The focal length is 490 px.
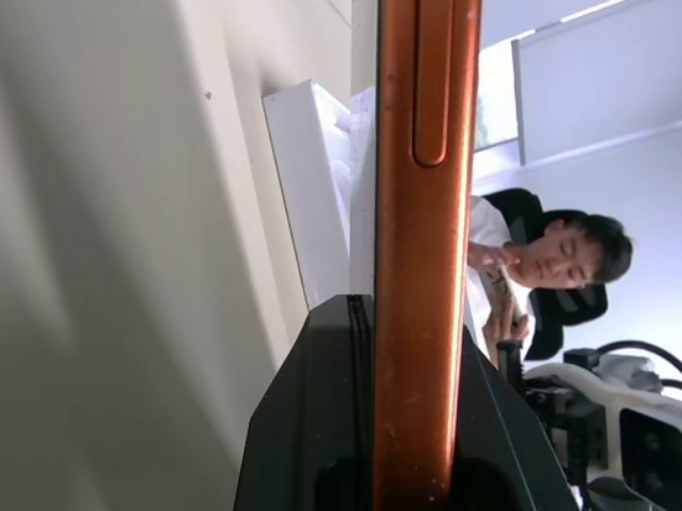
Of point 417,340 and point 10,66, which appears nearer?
point 417,340

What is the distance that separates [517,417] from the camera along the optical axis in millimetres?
68

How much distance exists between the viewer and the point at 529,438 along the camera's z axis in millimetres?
64

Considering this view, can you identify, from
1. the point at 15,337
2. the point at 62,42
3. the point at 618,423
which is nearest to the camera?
the point at 15,337

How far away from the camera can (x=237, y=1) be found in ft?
0.673

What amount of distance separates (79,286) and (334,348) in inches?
2.31

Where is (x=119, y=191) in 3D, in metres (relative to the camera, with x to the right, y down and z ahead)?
(-0.052, -0.015, 0.113)

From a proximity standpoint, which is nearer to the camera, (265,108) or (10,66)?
(10,66)

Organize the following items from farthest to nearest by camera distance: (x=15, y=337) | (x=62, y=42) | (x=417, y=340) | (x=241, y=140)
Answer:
(x=241, y=140)
(x=62, y=42)
(x=15, y=337)
(x=417, y=340)

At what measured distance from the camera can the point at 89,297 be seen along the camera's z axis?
99 millimetres

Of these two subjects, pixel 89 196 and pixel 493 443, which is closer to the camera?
pixel 493 443

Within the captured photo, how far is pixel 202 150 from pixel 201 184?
13 millimetres

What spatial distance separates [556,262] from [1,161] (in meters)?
1.223

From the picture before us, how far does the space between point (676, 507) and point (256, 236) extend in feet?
0.725

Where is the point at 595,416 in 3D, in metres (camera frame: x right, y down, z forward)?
(0.132, 0.083, 0.250)

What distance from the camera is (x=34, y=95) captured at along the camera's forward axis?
98 mm

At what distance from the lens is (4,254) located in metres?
0.085

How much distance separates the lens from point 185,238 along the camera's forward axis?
0.427 ft

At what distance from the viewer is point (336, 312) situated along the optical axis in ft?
0.279

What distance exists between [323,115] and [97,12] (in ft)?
0.330

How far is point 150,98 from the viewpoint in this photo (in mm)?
133

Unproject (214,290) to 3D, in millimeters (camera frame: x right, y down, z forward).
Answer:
(-36, 10, 136)

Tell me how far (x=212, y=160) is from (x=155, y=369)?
72mm
